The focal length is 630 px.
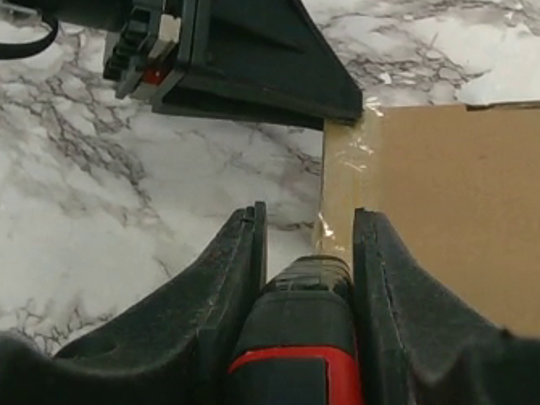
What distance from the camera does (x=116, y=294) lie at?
0.32 meters

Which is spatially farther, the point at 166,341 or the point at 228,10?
the point at 228,10

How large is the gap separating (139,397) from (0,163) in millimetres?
345

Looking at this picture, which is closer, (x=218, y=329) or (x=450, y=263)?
(x=218, y=329)

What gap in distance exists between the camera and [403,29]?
36.3 centimetres

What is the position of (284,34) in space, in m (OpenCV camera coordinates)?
(0.006, -0.066, 0.246)

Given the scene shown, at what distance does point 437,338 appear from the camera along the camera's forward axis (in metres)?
0.08

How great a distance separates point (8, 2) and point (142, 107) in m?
0.14

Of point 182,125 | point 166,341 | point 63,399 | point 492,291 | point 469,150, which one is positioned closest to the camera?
point 63,399

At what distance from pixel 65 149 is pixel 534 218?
255 mm

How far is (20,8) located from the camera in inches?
9.15

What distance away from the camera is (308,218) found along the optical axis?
1.047 ft

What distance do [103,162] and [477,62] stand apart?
216mm

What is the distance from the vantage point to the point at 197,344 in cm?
7.8

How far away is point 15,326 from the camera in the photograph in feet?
1.06

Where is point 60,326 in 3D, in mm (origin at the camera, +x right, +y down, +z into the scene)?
(-98, 58, 318)

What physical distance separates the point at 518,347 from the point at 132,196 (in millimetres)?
322

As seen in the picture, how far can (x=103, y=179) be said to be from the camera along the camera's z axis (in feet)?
1.16

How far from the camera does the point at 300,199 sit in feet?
1.07

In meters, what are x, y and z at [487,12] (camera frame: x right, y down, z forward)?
(0.130, -0.114, 0.358)

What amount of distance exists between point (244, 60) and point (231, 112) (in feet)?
0.13

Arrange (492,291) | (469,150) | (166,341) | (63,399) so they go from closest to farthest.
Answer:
(63,399)
(166,341)
(492,291)
(469,150)

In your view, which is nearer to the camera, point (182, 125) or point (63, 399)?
point (63, 399)
